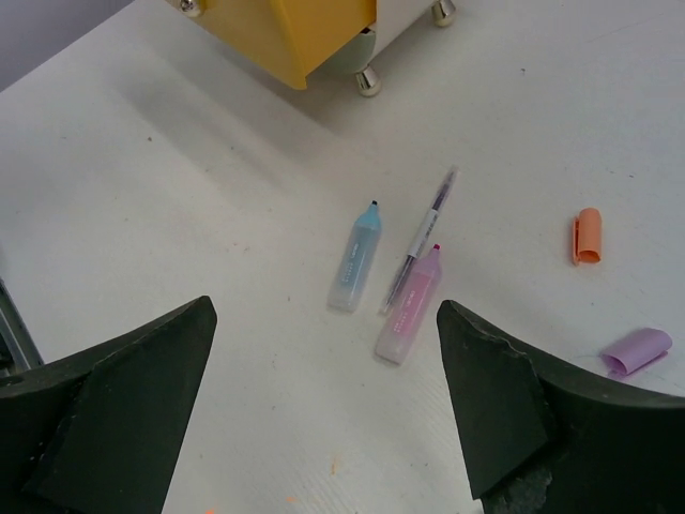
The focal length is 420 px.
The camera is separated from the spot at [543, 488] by 3 inches.
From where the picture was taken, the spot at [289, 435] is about 12 inches away.
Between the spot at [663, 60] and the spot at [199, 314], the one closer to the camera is the spot at [199, 314].
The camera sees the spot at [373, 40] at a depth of 14 inches.
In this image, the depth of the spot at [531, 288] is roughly 13 inches.
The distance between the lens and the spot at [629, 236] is 13 inches.
